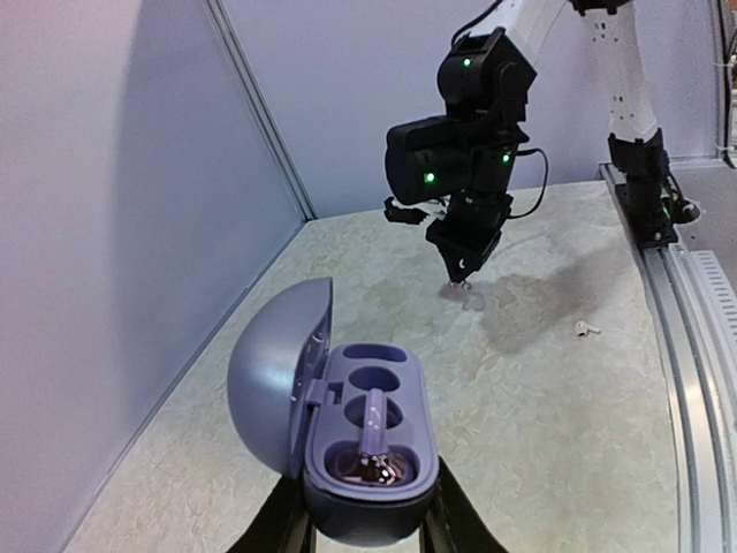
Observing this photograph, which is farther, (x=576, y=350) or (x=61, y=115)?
(x=61, y=115)

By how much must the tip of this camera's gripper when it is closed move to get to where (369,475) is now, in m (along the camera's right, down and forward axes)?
(0.000, -0.014, -0.025)

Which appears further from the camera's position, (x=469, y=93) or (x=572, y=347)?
(x=572, y=347)

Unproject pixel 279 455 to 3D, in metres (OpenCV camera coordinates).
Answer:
(-0.016, 0.034, 0.066)

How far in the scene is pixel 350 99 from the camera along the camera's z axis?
2.682 ft

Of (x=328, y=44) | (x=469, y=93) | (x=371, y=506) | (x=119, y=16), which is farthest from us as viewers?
(x=328, y=44)

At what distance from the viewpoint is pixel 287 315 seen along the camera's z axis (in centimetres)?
8.4

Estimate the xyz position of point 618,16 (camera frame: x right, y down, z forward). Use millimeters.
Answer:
(300, -302, 328)

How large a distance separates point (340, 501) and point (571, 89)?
81.3cm

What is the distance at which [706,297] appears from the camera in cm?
35.8

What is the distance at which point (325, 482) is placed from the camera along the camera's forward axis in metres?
0.065

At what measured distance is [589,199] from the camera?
0.623m

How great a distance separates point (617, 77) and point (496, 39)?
0.790ft

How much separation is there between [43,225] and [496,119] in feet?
2.017

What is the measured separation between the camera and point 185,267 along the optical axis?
0.693 m

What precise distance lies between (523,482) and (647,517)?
0.400 ft

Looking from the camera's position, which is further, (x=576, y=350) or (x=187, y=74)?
(x=187, y=74)

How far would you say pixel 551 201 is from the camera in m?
0.668

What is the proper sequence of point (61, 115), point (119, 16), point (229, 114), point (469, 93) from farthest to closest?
point (229, 114), point (119, 16), point (61, 115), point (469, 93)

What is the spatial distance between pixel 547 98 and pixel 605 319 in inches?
19.11

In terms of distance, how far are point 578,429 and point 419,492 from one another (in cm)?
34.1

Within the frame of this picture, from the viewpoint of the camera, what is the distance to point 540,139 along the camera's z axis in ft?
2.389

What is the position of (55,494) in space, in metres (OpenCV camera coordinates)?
(-0.469, 0.338, 0.397)

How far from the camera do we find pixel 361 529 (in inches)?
2.55

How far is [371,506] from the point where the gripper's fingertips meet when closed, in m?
0.032

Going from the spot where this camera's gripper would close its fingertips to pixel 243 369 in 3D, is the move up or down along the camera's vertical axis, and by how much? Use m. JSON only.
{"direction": "up", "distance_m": 0.034}

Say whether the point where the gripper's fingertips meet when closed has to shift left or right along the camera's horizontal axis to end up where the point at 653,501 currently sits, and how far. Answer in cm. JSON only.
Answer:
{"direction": "right", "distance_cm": 24.3}
